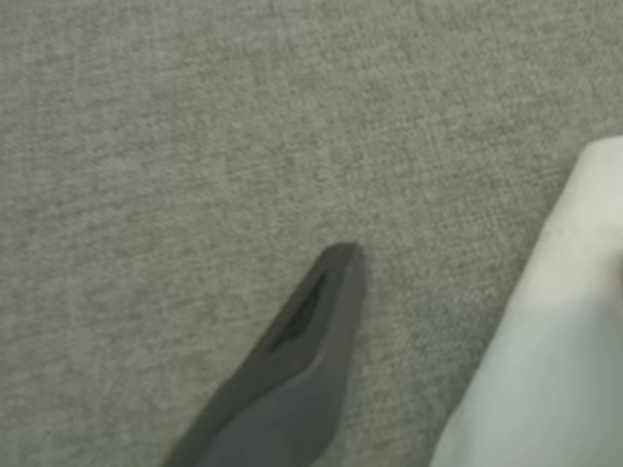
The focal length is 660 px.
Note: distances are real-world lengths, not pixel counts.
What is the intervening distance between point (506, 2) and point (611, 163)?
40 mm

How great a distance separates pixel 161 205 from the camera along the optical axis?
0.384ft

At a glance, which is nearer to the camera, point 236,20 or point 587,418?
point 587,418

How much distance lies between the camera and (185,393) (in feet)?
0.34

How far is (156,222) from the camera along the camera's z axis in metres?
0.12

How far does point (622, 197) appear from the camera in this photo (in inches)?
3.99

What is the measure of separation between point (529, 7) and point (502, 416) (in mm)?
77

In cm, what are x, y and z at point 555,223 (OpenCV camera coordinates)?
(4.0, -0.2, 10.2)

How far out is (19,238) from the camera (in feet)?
0.39

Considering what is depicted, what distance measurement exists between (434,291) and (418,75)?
41mm

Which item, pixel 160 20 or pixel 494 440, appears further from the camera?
pixel 160 20

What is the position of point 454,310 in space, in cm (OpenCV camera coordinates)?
(2.2, 1.2, 10.1)

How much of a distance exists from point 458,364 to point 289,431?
0.03 m

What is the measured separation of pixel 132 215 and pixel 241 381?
0.149 feet

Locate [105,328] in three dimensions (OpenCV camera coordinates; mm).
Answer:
(-30, 15, 111)

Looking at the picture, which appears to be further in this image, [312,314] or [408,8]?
[408,8]

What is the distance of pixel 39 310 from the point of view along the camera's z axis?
0.373ft

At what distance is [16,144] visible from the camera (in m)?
0.13

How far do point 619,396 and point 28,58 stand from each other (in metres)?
0.12

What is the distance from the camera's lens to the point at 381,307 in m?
0.10

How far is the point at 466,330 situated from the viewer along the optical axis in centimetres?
10.0
